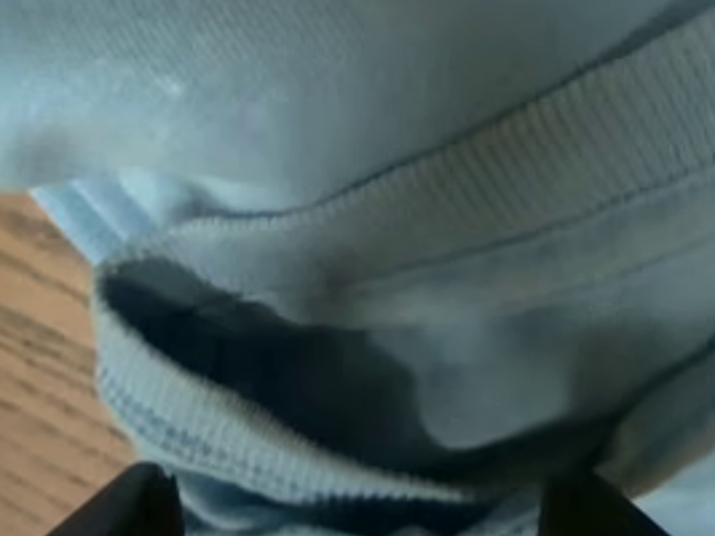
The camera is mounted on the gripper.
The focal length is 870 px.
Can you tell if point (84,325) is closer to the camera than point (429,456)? no
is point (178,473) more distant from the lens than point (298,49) yes
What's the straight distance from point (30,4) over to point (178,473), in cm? 6.4 centimeters
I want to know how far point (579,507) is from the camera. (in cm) 8.5 centimeters
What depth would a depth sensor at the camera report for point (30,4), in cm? 10.1 centimeters
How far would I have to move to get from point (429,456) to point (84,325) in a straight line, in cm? 8.1 centimeters
